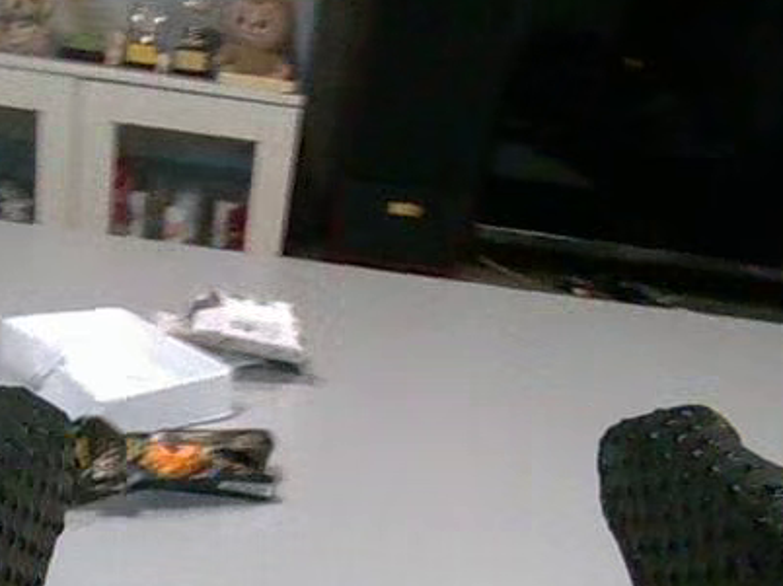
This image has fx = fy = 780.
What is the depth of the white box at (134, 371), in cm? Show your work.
True size: about 16.4 cm
Opposite edges: (0, 340), (231, 395)
Apparent size = sqrt((231 - 0)^2 + (395 - 340)^2) = 237 px
Depth = focal length * true size / apparent size = 780 * 16.4 / 237 = 54.0 cm
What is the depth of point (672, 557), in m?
0.086
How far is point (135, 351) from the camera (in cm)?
58.1
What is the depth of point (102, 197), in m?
1.279
